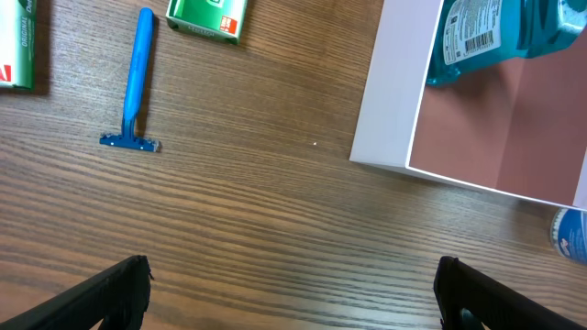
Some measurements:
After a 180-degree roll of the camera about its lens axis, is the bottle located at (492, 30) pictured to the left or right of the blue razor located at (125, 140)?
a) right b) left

b

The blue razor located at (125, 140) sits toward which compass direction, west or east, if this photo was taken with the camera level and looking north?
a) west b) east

a

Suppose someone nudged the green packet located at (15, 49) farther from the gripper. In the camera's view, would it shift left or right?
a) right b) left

b

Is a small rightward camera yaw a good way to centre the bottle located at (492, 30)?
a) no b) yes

b

